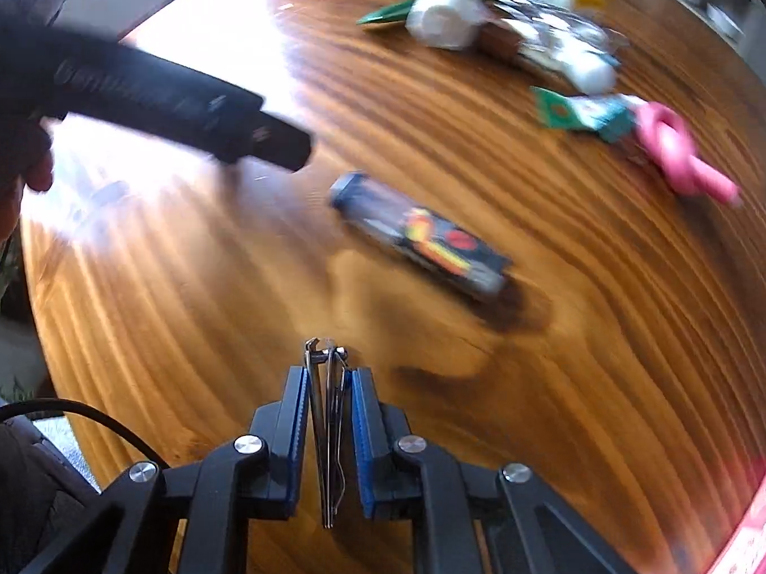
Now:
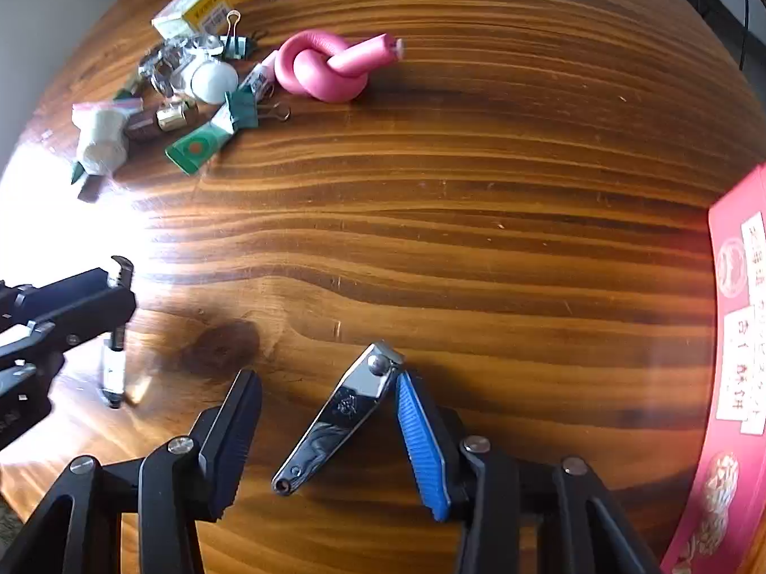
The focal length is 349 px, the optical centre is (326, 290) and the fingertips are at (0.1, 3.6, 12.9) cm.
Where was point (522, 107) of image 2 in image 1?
[750, 302]
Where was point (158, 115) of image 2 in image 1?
[520, 47]
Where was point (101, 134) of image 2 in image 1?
[464, 11]
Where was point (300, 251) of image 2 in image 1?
[614, 278]
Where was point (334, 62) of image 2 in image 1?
[695, 163]
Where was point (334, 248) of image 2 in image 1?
[635, 297]
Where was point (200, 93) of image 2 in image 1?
[572, 69]
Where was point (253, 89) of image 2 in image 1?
[628, 117]
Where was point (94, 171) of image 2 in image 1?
[426, 31]
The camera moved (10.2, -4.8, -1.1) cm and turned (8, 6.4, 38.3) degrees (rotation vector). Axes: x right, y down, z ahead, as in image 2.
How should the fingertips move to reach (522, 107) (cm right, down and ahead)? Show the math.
Same point in image 1: (750, 302)
Lens distortion: too large to triangulate
Depth ≈ 13.1 cm
Right of the camera ≈ 9.4 cm
Down from the camera ≈ -8.8 cm
Offset = (right, down, depth) − fingertips = (9.4, -8.8, 13.1) − (0.1, 3.6, 12.9) = (9.3, -12.4, 0.2) cm
Would closing now pinch that exact spot? no
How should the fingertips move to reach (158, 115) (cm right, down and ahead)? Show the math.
Same point in image 1: (520, 47)
Lens distortion: too large to triangulate
Depth ≈ 19.1 cm
Right of the camera ≈ -11.1 cm
Down from the camera ≈ -11.7 cm
Offset = (right, down, depth) − fingertips = (-11.1, -11.7, 19.1) − (0.1, 3.6, 12.9) = (-11.2, -15.3, 6.2) cm
Would closing now pinch that exact spot? no
